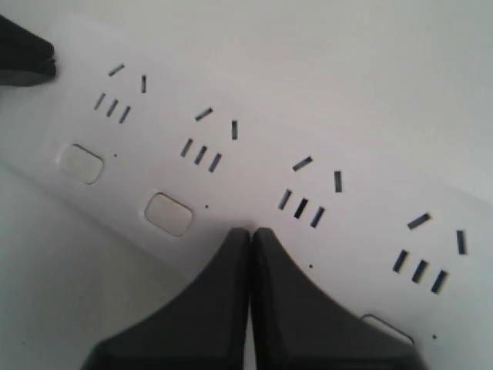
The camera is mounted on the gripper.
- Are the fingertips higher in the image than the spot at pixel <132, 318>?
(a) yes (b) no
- a
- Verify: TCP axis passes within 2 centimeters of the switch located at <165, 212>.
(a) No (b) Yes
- a
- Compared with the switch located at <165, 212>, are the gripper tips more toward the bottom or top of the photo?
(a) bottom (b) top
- a
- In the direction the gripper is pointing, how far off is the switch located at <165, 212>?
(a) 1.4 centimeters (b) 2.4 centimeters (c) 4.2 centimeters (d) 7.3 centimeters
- b
